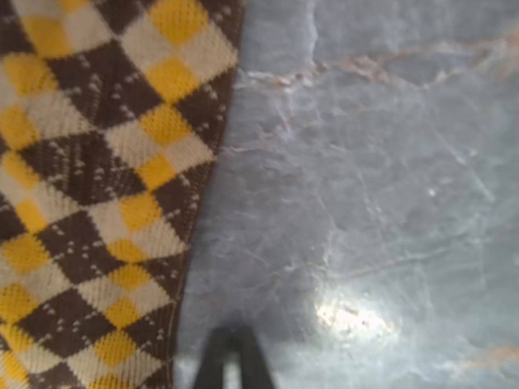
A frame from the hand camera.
Q1. Does the tan argyle sock appear on the right-hand side relative to the gripper? Yes or no?
A1. no

Q2. distance camera the tan argyle sock
Report lengths in cm.
A2. 7.4cm

